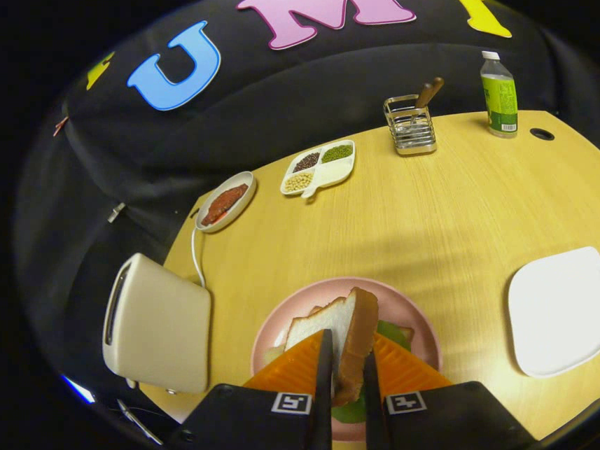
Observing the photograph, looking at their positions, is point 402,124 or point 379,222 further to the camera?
point 402,124

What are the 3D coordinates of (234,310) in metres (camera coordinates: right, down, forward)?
(-0.108, 0.147, 0.327)

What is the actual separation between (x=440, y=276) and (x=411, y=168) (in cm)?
22.6

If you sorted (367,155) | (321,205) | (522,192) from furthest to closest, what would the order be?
(367,155)
(321,205)
(522,192)

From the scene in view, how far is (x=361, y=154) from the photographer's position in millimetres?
443

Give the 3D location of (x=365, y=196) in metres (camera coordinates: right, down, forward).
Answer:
(0.102, -0.053, 0.350)

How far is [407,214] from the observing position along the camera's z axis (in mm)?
285

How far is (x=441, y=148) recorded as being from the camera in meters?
0.34

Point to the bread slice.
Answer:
(344,327)

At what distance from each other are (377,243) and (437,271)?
88 mm

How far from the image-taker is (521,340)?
0.10m

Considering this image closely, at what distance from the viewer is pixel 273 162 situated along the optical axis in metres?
0.65

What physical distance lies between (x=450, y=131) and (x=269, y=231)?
16.72 inches

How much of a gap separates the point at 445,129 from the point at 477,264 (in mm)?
353

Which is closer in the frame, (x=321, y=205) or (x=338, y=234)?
(x=338, y=234)

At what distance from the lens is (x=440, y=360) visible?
0.13m

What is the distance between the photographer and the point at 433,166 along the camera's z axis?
318 millimetres

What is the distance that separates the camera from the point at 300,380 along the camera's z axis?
0.08 meters
